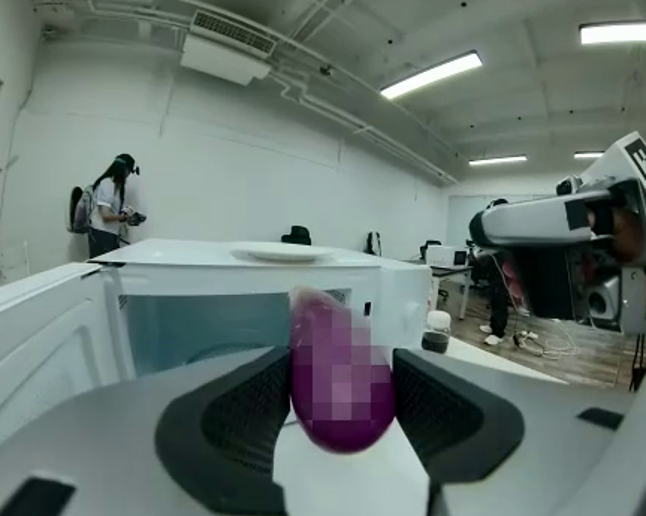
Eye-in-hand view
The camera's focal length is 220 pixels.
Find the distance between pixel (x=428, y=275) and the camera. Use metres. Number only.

0.35

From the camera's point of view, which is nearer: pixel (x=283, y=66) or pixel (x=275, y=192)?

pixel (x=283, y=66)

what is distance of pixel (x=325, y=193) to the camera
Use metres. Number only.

3.60

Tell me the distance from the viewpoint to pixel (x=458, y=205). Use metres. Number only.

5.62

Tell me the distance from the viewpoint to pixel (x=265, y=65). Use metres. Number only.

2.01

